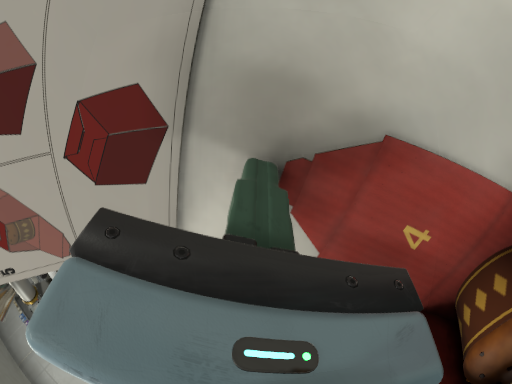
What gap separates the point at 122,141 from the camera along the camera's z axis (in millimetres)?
137

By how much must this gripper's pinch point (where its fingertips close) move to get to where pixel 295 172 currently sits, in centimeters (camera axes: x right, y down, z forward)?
(2.4, 0.0, -0.3)

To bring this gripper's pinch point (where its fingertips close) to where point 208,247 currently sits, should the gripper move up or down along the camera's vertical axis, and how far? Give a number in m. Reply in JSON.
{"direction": "down", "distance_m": 0.027}

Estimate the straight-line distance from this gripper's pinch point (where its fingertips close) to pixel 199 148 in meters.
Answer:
0.052

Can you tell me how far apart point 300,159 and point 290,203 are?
0.110 ft

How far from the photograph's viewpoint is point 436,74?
0.296 ft

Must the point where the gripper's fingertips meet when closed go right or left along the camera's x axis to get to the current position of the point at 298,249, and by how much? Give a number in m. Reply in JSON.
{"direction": "right", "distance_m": 0.032}

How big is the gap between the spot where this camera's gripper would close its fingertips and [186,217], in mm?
97

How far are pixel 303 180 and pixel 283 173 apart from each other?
0.014m

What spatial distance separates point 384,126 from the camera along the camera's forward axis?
0.383ft

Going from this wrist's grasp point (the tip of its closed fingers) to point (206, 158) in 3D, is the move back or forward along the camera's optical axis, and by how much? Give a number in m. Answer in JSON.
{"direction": "forward", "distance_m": 0.020}

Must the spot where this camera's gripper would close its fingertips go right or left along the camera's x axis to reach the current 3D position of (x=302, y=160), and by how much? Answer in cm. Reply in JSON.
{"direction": "right", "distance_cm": 2.7}

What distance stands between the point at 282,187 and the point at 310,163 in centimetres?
2.6

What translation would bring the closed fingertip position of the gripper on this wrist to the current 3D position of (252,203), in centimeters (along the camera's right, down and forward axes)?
(-0.3, 1.7, -4.7)

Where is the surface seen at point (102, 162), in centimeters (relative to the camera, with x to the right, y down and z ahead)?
(-10.4, -2.0, 13.5)

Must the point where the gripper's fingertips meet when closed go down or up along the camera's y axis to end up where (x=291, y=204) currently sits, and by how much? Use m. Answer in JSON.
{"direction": "down", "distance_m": 0.021}

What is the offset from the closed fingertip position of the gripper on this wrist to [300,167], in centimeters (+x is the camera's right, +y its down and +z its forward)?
(2.6, -0.3, -0.6)

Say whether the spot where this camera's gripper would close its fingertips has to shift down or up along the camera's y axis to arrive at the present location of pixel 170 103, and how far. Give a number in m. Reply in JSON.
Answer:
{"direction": "up", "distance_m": 0.048}

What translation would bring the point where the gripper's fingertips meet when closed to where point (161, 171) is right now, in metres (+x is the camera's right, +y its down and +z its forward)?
(-0.075, -0.004, 0.019)

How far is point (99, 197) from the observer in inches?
5.77
